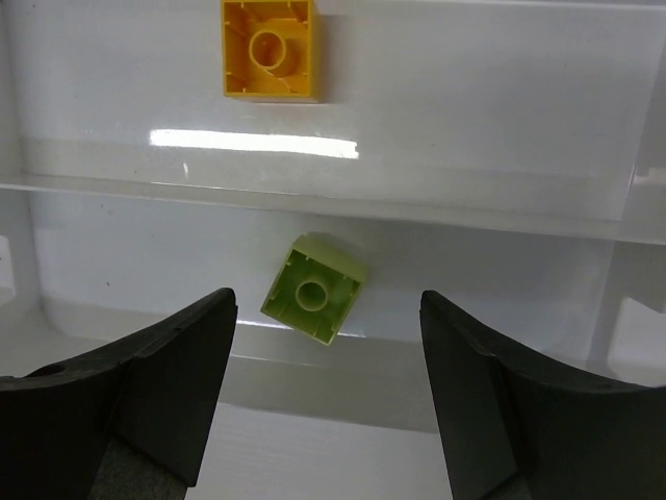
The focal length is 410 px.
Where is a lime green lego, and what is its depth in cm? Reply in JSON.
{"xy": [317, 285], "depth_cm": 16.6}
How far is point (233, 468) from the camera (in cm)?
21.6
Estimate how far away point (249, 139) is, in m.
0.169
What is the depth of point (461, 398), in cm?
9.6
